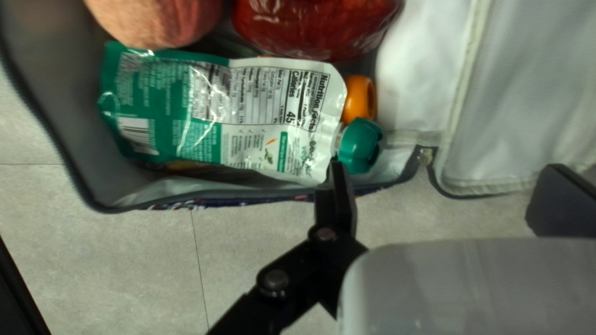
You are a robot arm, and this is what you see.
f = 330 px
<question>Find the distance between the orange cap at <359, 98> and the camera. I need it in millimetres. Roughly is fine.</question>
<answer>approx. 193 mm</answer>
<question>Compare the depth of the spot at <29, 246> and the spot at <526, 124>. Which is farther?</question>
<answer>the spot at <29, 246></answer>
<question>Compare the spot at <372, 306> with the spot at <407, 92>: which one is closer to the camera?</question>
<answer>the spot at <372, 306></answer>
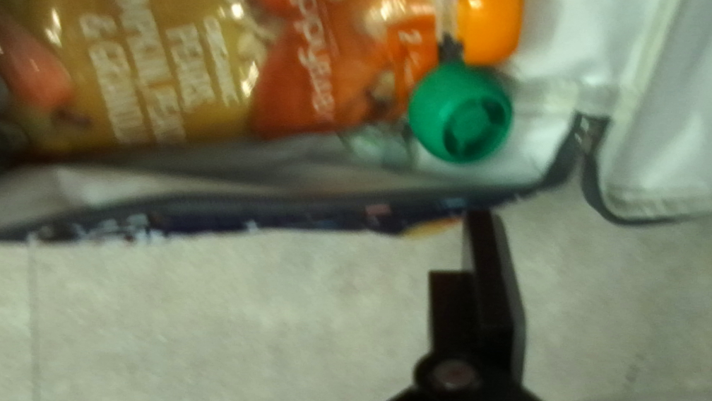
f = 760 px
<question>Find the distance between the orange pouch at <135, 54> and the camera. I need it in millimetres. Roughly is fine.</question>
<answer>approx. 204 mm</answer>
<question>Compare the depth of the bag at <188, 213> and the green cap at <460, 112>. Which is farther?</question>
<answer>the green cap</answer>
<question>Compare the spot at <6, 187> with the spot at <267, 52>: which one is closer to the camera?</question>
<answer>the spot at <6, 187></answer>
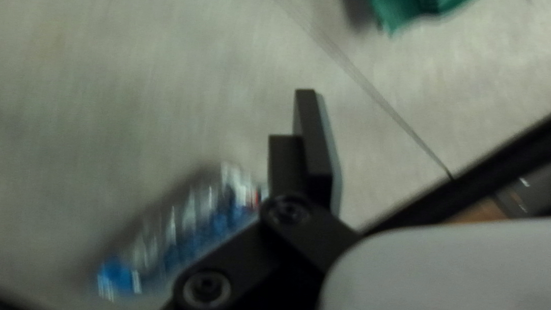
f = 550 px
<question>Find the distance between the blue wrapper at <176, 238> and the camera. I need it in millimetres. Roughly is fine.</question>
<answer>approx. 357 mm</answer>
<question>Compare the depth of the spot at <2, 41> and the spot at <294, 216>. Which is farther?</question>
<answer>the spot at <2, 41></answer>
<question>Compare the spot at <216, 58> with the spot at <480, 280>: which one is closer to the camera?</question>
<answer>the spot at <480, 280></answer>
